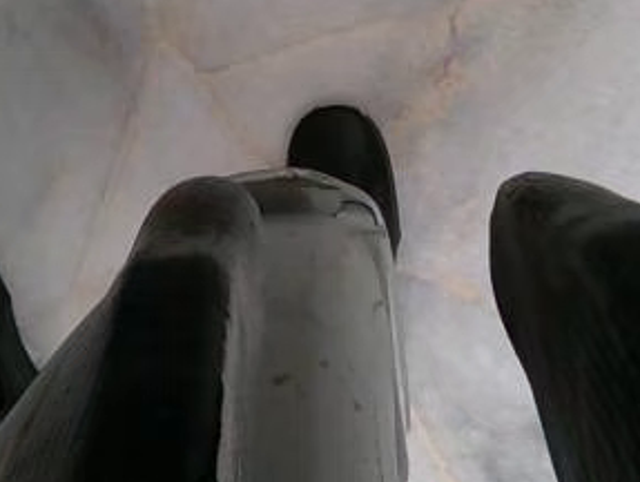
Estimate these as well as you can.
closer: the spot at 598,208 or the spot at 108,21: The spot at 598,208
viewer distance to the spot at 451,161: 0.61 metres
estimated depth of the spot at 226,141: 0.63 metres
